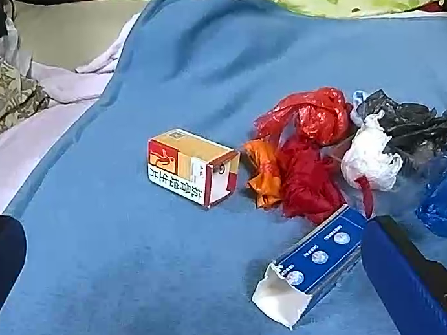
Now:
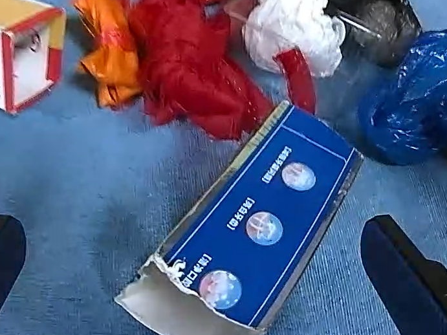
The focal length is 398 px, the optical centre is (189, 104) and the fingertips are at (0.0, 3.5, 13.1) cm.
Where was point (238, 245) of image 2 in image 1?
[306, 262]
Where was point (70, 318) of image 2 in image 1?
[226, 306]
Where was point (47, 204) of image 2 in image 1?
[222, 254]
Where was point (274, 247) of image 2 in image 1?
[322, 265]
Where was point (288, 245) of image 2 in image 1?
[329, 265]
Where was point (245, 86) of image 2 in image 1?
[338, 197]
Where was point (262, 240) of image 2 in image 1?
[318, 262]
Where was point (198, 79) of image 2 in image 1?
[309, 193]
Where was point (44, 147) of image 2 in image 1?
[223, 226]
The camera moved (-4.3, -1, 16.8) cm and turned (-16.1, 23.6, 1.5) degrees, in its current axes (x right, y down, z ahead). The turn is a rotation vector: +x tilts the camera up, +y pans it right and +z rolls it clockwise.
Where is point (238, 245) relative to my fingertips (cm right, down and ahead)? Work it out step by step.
In image 1: (306, 262)
Lens distortion: too large to triangulate
Depth by eye ≈ 11.2 cm
Right of the camera ≈ 1.4 cm
Down from the camera ≈ 4.2 cm
Offset = (right, down, depth) - fingertips = (1.4, 4.2, 11.2) - (0.0, 3.5, 13.1) = (1.4, 0.7, -1.9) cm
Between the fingers? yes
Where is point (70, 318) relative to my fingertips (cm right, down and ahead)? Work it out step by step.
In image 1: (226, 306)
Lens distortion: noticeable, but triangulation still works here
Without the rotation = (226, 306) rotated by (16.1, -23.6, -1.5) degrees = (65, 186)
Parallax in y = 186 - 318 = -132 px
Pixels from centre = 186 - 104 = 82 px
Depth = (focal length × move down - pixels from centre × move ahead) / parallax = (398 × (-1) - 82 × 16.8) / (-132) = (-398 - 1377.6) / (-132) = -1775.6 / (-132) = 13.5 cm
Right of the camera ≈ -4.7 cm
Down from the camera ≈ 8.4 cm
Offset = (right, down, depth) - fingertips = (-4.7, 8.4, 13.5) - (0.0, 3.5, 13.1) = (-4.7, 4.9, 0.4) cm
Between the fingers? no
